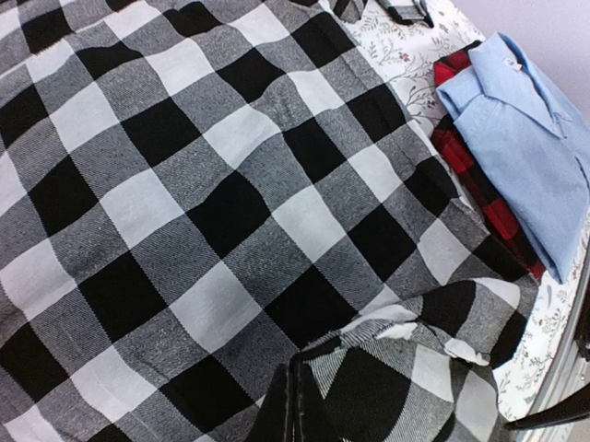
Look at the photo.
nearer the camera? the surface at (487, 166) or the surface at (147, 140)
the surface at (147, 140)
How far back from the lens is the surface at (396, 115)? Report lengths in cm. Spell it out.
twenty-four centimetres
what is distance of the surface at (476, 140) to the camera
Report lengths in cm. Spell it out.
twenty-three centimetres
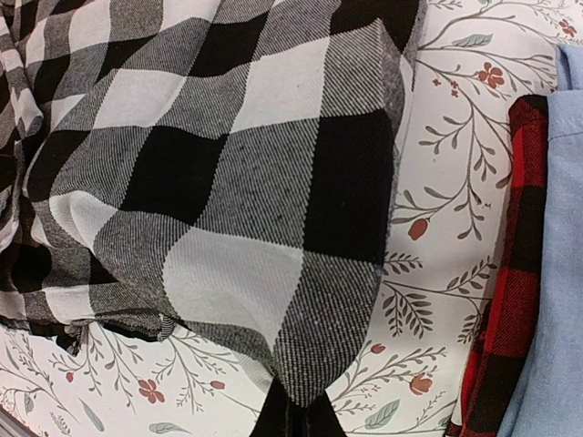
nearer the camera? the surface at (320, 61) or the surface at (451, 329)
the surface at (320, 61)
How far back from the lens is the surface at (499, 240)? Report lengths in cm. Spell it out.
thirteen centimetres
what is distance of the surface at (146, 375) to the camera
Report lengths in cm. Spell it out.
fifteen centimetres
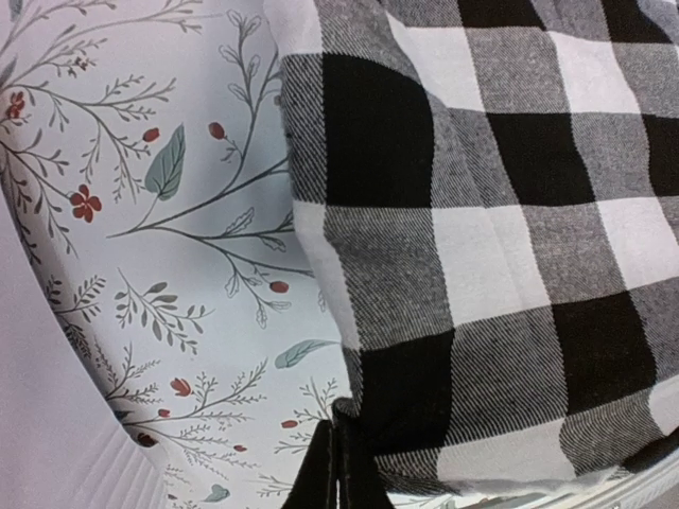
nearer the camera? the surface at (572, 127) or the surface at (212, 444)
the surface at (572, 127)
How far back from the lens is the surface at (633, 99)? Report lengths in cm. Spell it out.
twelve centimetres
what is distance of the surface at (260, 225) to the camera
Report lengths in cm. Spell it out.
fifteen centimetres
